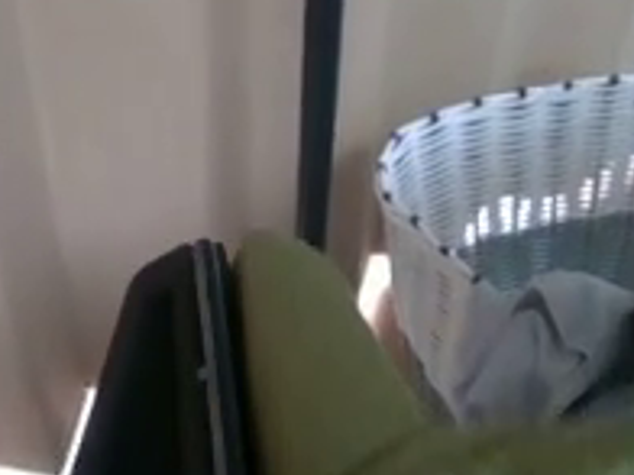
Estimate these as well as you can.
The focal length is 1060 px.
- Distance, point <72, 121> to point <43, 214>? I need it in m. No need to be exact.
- 0.09 m.
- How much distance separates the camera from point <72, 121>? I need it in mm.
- 826 mm.
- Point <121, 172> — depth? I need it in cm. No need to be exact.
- 89 cm.
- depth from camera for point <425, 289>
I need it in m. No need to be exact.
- 0.77 m.
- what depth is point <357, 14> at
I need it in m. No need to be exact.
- 0.91 m.
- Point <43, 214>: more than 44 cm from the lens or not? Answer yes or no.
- Yes.
